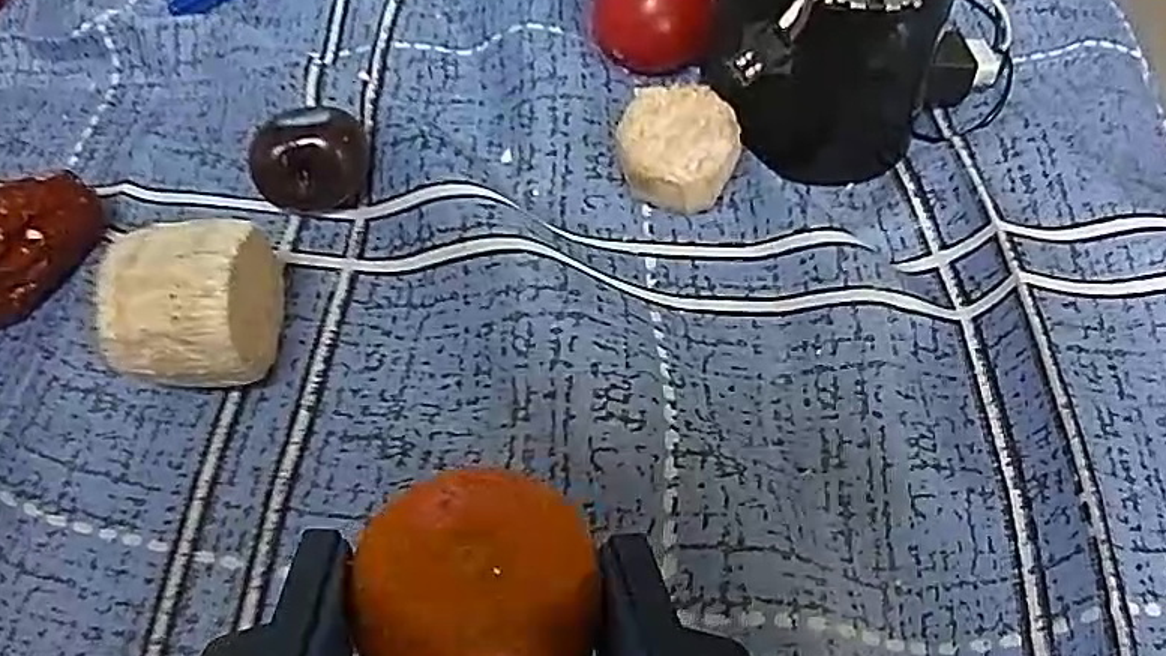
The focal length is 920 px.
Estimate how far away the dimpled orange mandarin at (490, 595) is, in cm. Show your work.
Physical span ≈ 3.0 cm
Endpoints: (350, 595), (601, 595)
Apparent span = 601 - 350 = 251 px
Distance = focal length * physical span / apparent span = 920 * 3.0 / 251 = 11.0 cm
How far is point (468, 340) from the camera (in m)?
0.180
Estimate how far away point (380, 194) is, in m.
0.208
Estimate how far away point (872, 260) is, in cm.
18.3
